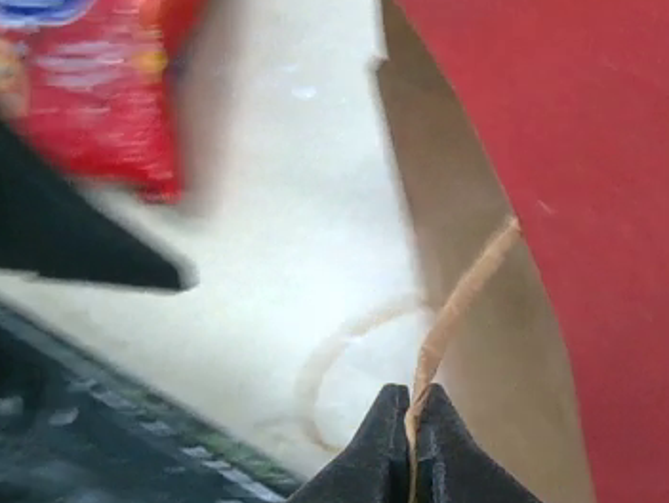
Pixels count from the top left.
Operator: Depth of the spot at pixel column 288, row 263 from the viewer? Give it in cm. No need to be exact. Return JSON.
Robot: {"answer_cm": 50}
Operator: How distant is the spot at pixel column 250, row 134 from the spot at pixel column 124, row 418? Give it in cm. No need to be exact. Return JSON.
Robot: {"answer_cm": 22}
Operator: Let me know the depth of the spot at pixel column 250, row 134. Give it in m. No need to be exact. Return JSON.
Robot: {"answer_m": 0.52}
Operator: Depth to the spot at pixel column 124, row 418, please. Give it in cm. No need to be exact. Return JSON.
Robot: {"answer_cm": 55}
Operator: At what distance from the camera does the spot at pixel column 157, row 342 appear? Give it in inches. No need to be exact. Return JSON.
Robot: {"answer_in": 22}
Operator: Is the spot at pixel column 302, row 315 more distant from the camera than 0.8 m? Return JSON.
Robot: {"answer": false}
